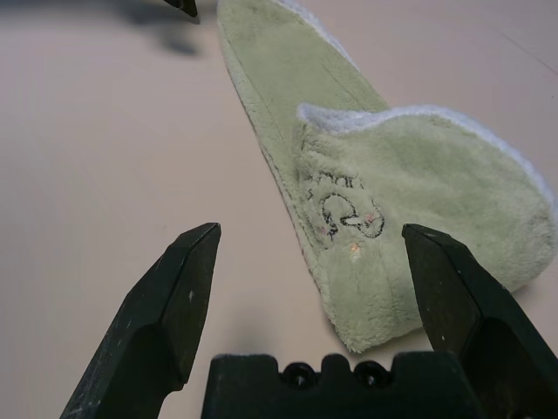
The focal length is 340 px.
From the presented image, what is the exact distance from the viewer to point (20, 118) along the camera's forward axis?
8.91 inches

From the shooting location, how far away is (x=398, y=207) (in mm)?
190

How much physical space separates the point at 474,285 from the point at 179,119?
0.22m

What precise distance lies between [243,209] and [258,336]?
0.251 feet

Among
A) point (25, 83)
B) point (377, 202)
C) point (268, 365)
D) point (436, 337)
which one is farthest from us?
point (25, 83)

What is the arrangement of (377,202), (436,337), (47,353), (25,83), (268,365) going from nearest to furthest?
(268,365)
(436,337)
(47,353)
(377,202)
(25,83)

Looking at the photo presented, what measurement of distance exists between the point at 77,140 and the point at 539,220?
0.890 feet

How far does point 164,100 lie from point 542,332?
0.935ft

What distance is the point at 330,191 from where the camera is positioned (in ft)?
0.63

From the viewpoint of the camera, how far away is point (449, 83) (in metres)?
0.34

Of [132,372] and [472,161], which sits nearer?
[132,372]

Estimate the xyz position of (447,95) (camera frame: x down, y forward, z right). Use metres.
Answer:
(-0.109, 0.329, 0.167)

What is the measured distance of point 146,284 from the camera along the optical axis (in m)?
0.09

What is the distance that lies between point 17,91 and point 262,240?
0.21 m

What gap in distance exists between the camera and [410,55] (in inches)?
14.64

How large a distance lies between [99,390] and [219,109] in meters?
0.23

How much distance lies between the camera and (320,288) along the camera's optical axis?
0.18 metres

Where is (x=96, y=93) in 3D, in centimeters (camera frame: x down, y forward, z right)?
(-8.6, 25.4, -13.4)

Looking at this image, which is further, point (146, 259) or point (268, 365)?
point (146, 259)

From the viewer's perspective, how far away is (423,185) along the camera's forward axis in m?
0.20

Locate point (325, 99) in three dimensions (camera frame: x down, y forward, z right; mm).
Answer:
(-90, 283, 42)

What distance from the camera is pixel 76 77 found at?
26.3cm

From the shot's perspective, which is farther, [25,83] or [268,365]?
[25,83]
